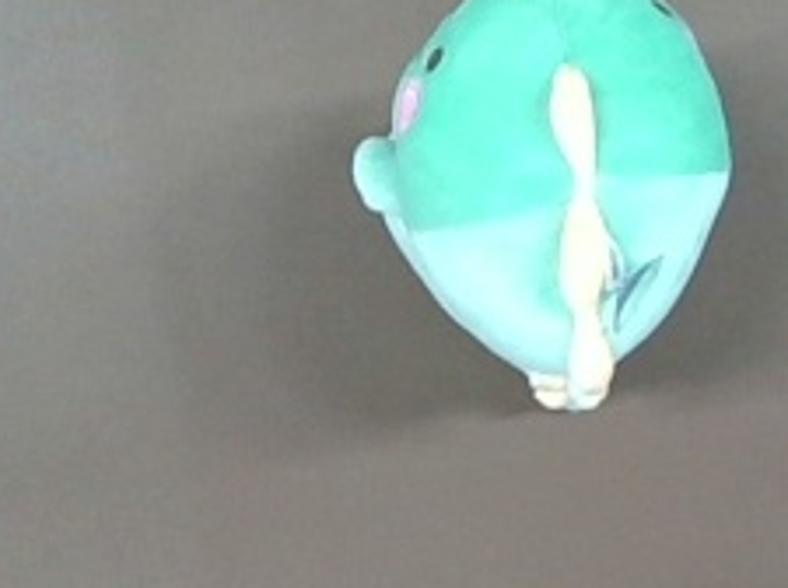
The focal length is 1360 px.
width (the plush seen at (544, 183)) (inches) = 4.4
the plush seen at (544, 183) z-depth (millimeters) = 385
